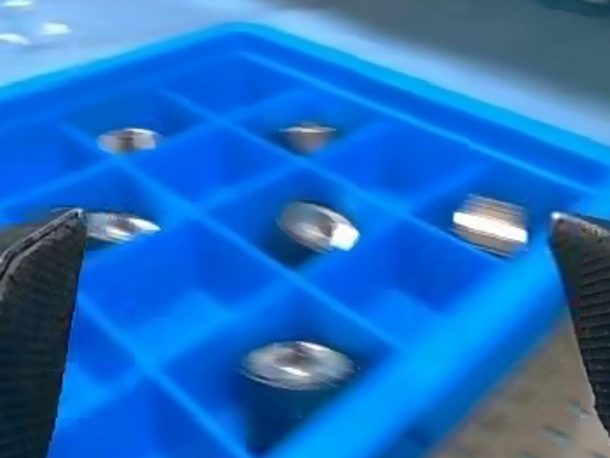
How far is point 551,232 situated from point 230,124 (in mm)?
213

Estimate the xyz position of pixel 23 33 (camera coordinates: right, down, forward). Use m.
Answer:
(-0.213, -0.148, 0.491)

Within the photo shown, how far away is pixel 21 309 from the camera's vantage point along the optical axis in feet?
0.247

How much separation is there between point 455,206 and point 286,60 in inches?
5.07

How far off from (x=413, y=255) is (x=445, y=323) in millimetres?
70

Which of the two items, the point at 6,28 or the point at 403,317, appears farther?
the point at 6,28

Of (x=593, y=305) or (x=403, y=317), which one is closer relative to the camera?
(x=593, y=305)

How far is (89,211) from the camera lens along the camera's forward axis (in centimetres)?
25.6

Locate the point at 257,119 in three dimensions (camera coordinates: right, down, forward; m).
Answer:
(-0.023, -0.052, 0.320)

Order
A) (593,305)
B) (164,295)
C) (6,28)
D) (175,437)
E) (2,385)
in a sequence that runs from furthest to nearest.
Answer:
1. (6,28)
2. (164,295)
3. (175,437)
4. (593,305)
5. (2,385)

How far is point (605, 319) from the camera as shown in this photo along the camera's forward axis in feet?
0.311

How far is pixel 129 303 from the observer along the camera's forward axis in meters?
0.227

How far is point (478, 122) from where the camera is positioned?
29.1cm

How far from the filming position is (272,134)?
0.321 metres

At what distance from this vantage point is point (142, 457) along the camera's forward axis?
0.602 feet

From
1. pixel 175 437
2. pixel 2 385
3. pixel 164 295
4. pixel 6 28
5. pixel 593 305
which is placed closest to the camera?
pixel 2 385

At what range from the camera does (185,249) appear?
0.241 meters

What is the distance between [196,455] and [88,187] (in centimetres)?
12.4

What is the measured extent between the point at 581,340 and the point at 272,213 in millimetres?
176

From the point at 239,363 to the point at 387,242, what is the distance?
7.4 centimetres

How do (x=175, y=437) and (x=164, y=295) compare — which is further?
(x=164, y=295)

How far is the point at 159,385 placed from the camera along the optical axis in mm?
182

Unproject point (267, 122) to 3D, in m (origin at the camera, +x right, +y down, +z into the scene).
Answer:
(-0.018, -0.050, 0.323)
